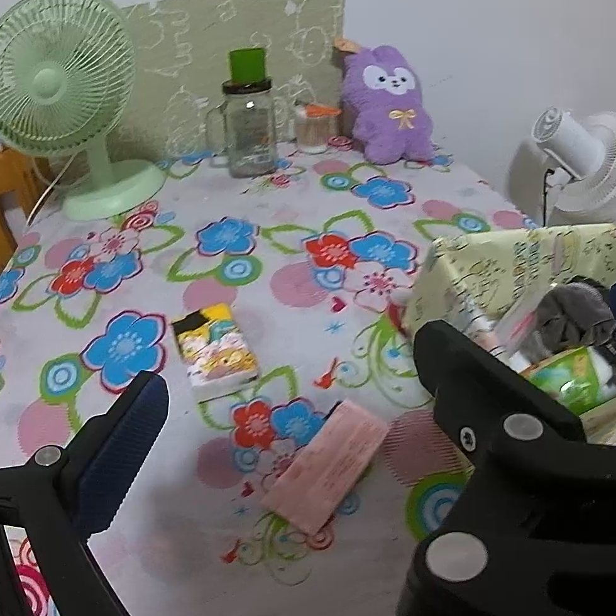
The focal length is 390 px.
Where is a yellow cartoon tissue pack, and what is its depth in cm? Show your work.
Pixel: (217, 352)
Edge pixels: (183, 363), (246, 340)
Span in pixels = sqrt((246 - 183)**2 + (363 - 340)**2) = 67 px
Actual span ~ 5.0 cm
Distance from the camera = focal length * actual span / span in pixels = 390 * 5.0 / 67 = 29.1 cm
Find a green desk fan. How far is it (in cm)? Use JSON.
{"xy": [57, 91], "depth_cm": 32.5}
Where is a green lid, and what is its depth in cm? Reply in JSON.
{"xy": [247, 66], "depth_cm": 47.1}
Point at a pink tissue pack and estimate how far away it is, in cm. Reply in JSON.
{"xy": [327, 465], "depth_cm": 21.8}
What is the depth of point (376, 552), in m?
0.179
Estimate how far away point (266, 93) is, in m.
0.497
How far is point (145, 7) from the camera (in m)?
0.470
